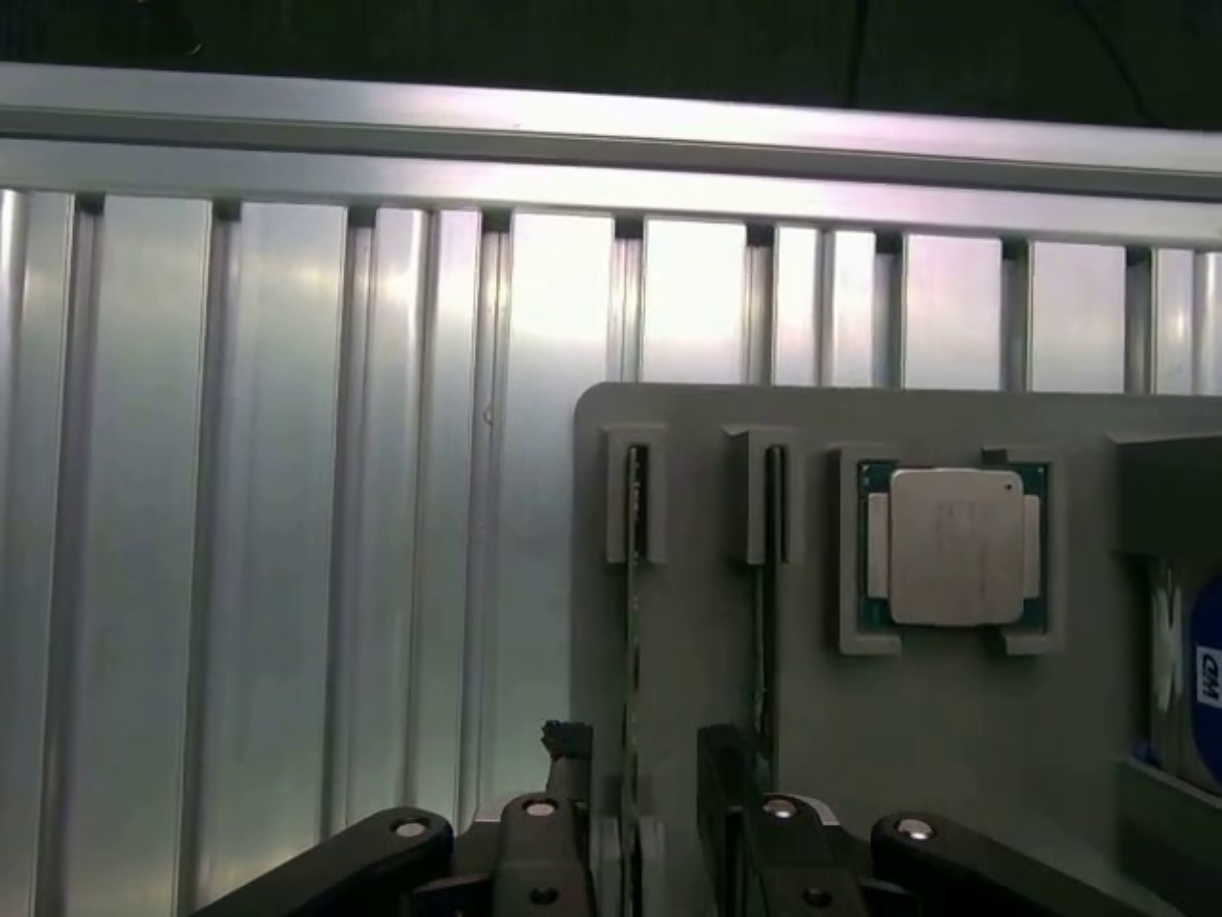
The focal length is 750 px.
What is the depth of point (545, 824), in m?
0.095
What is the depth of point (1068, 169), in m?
0.233
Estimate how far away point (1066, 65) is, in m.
1.141
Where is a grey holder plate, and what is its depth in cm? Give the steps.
Location: (969, 730)
Opposite edges: (573, 649), (1144, 659)
Size in pixels = sqrt((1144 - 573)^2 + (659 - 649)^2) = 571 px
Actual size ≈ 16.8 cm
Depth = focal length * actual size / size in pixels = 750 * 16.8 / 571 = 22.1 cm
